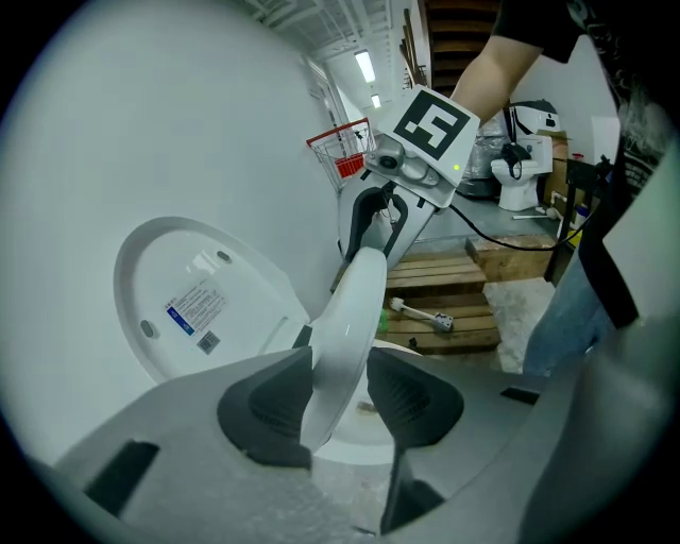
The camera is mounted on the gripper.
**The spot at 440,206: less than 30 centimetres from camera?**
Yes.

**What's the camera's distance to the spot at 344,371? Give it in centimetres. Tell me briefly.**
Estimated at 9.6 centimetres.

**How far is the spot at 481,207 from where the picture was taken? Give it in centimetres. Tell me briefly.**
Somewhere near 126.8 centimetres.

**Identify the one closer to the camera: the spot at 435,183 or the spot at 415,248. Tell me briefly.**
The spot at 435,183 is nearer.

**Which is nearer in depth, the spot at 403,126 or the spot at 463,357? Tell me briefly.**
I'd say the spot at 403,126.

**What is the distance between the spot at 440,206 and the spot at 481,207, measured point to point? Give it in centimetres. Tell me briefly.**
Approximately 183.5 centimetres.

